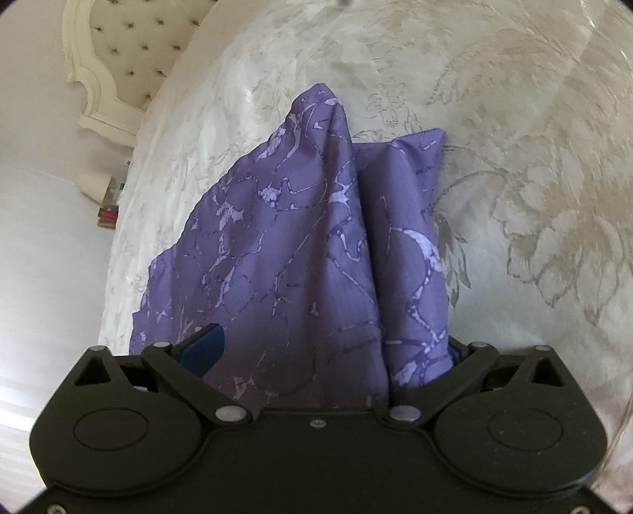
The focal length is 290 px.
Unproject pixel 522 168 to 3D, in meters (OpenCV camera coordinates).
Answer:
(0.083, -0.040, 0.095)

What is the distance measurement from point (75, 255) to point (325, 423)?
2018mm

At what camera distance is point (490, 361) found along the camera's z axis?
77mm

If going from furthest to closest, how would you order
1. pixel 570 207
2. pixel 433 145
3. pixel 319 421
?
pixel 433 145
pixel 570 207
pixel 319 421

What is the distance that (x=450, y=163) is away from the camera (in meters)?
0.125

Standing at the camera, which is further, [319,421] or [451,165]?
[451,165]

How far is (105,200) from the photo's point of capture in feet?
4.936

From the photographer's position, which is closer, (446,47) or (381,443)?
(381,443)

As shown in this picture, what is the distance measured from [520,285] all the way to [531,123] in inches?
2.71

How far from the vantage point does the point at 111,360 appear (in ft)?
0.234

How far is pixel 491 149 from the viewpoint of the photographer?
4.26 inches

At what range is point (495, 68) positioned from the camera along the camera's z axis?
10.2 centimetres

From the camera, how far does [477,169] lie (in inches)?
4.48

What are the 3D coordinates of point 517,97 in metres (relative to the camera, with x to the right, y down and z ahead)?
(0.088, -0.075, 0.093)

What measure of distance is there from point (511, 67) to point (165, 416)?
0.601 ft

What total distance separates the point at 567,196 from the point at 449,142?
66 millimetres

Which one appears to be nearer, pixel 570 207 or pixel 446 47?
pixel 570 207

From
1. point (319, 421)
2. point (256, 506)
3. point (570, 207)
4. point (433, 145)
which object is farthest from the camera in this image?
point (433, 145)

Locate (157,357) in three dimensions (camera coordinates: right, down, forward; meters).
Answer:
(-0.051, 0.029, 0.079)

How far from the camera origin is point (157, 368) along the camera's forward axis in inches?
2.86

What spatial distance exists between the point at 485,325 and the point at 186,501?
0.115 metres

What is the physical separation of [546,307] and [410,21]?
8.23 inches

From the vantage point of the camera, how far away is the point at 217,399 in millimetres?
62
